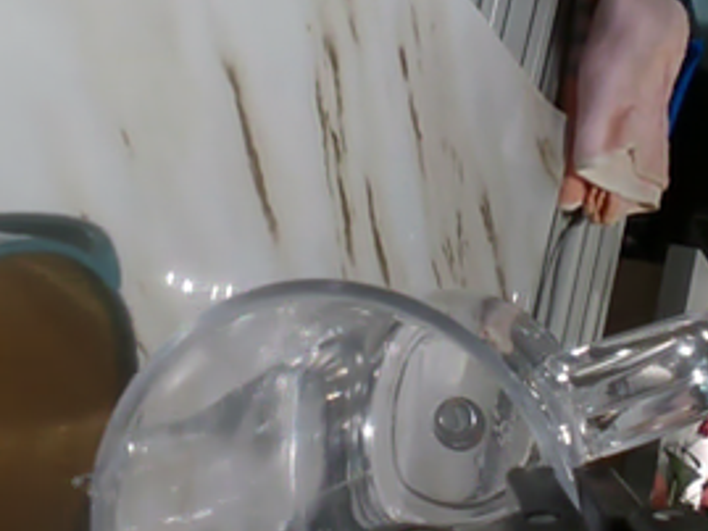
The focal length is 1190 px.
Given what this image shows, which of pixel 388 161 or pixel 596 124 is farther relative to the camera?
pixel 596 124

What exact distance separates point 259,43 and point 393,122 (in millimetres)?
137

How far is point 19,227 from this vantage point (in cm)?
29.5

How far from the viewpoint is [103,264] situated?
0.927 ft

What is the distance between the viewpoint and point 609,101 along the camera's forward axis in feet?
2.772

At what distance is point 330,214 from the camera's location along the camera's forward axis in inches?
21.98

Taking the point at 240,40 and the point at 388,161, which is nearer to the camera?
the point at 240,40

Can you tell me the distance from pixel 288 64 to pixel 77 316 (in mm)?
264

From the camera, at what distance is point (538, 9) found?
0.778 metres

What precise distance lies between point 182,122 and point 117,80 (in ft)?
0.137

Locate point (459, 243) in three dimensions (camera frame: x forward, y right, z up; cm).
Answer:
(71.1, 6.3, 1.3)

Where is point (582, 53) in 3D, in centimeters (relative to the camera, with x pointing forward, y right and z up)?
(83.8, 16.3, 15.0)

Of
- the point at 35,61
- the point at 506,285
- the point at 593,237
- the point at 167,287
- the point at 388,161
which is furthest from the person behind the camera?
the point at 593,237

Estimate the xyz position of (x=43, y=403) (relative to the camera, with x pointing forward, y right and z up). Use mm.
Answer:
(276, -71, -32)

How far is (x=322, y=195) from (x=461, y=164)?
0.165 m

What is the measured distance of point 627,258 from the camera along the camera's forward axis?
2261 millimetres

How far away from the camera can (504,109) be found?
2.438 ft

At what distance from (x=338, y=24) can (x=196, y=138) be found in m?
0.118

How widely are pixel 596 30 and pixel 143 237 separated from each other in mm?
497

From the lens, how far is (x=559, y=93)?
84.2 centimetres

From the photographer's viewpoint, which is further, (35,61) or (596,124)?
(596,124)

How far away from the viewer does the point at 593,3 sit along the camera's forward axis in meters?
0.837

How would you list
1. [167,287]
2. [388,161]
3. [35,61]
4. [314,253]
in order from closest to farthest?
[35,61] < [167,287] < [314,253] < [388,161]
